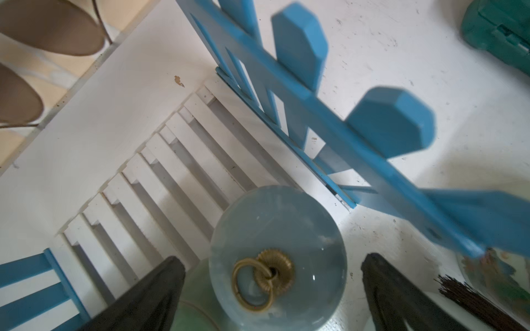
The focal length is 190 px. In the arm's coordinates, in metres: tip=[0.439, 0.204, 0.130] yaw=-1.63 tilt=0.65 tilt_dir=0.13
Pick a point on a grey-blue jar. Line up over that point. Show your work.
Grey-blue jar: pixel (281, 218)
Where the gripper would land: (270, 267)
Error right in the picture ~ 0.006 m
Error up in the picture ~ 0.022 m
Picture right, in the arm's axes = (cos(yaw), sin(yaw)) = (cos(-1.63), sin(-1.63)) = (-0.059, -0.998)
Picture up, in the arm's axes = (-sin(yaw), cos(yaw)) = (0.998, -0.059)
Move = error right * picture right + error up * picture up = 0.006 * (-0.059, -0.998) + 0.022 * (0.998, -0.059) = (0.022, -0.007) m
Target = tip + move = (0.439, 0.204) + (0.022, -0.007) = (0.461, 0.197) m
Length of the move = sqrt(0.022**2 + (-0.007)**2) = 0.023 m
Lined up before the move (within 0.02 m)? 0.023 >= 0.02, so no
